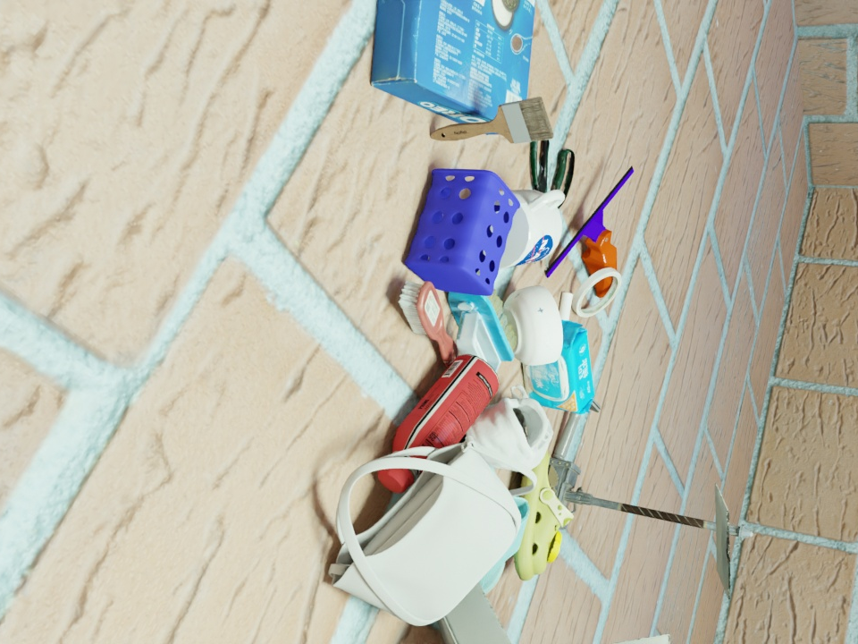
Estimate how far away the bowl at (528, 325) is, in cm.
106.1
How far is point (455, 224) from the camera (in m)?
0.854
